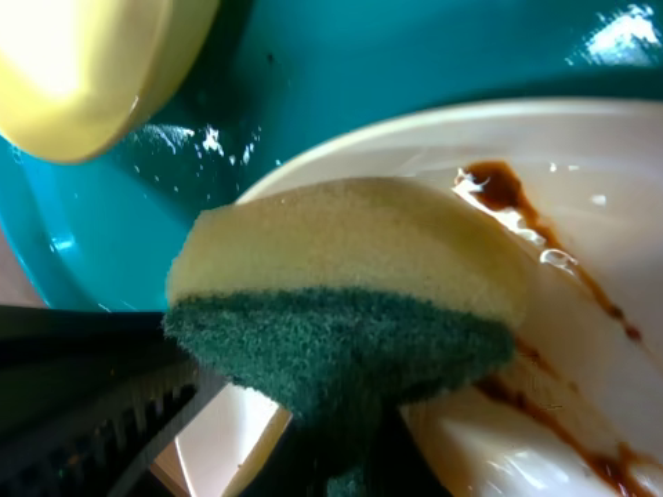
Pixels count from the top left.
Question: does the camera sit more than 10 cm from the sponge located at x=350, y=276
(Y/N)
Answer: N

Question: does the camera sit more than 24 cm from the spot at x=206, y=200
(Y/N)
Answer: N

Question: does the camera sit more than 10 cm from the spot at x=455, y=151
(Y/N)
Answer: N

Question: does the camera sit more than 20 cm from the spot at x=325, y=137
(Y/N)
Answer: N

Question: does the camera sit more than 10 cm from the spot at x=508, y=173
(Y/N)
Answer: N

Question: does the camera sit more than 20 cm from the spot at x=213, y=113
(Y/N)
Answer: N

